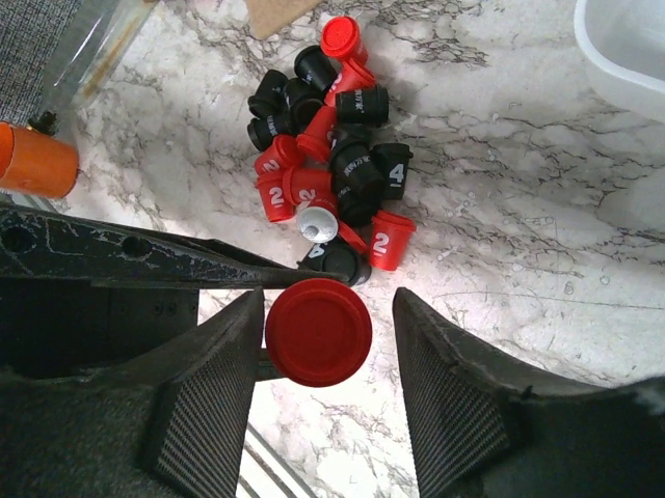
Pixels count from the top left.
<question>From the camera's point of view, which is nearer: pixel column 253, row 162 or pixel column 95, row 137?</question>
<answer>Pixel column 253, row 162.</answer>
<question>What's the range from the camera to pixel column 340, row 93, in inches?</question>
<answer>13.3 in.</answer>
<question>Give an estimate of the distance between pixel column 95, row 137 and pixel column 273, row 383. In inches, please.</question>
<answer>17.3 in.</answer>
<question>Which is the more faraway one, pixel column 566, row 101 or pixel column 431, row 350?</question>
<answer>Pixel column 566, row 101.</answer>
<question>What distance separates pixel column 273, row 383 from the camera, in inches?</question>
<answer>15.0 in.</answer>
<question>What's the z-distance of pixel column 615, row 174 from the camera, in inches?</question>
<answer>10.9 in.</answer>
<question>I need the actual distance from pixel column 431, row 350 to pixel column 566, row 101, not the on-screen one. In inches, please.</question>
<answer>11.2 in.</answer>
